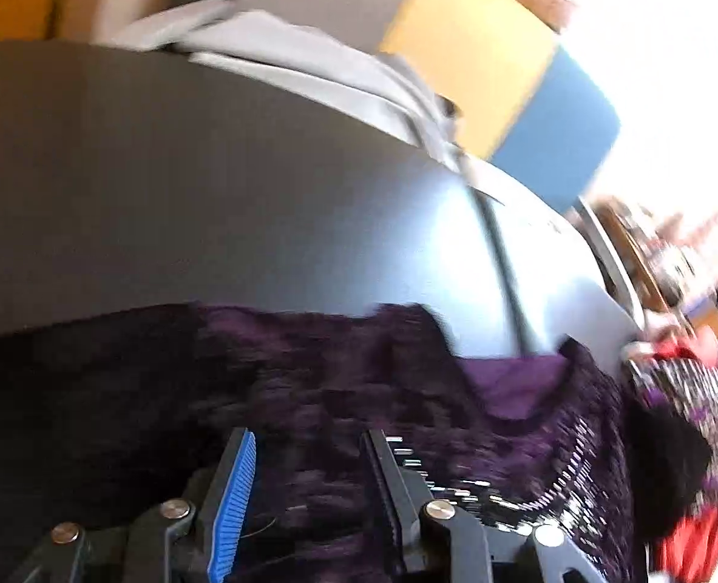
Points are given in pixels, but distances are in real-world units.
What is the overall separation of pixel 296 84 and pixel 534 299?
49.8cm

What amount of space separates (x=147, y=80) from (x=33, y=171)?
0.171m

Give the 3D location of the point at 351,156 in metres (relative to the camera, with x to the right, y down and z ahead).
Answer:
(-0.005, -0.128, 0.338)

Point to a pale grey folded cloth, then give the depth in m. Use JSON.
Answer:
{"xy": [291, 55], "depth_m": 0.581}

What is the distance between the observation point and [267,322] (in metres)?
0.177

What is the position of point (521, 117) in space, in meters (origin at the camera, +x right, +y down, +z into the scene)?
(0.463, -0.490, 0.896)

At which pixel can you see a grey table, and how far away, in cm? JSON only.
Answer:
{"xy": [193, 170], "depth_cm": 22.3}

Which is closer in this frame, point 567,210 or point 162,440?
point 162,440

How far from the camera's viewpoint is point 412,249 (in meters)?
0.289

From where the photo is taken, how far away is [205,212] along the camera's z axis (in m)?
0.206

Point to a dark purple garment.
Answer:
(327, 401)

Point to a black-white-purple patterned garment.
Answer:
(709,401)

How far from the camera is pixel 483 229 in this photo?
1.277ft

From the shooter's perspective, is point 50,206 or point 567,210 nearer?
point 50,206

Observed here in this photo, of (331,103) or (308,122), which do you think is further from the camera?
(331,103)

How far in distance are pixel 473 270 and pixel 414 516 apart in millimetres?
274

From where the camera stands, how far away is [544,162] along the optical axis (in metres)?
0.979

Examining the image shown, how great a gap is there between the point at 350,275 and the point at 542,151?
39.37 inches

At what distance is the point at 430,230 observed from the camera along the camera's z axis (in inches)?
12.73

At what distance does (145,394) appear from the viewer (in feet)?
0.428

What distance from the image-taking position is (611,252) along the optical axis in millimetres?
911
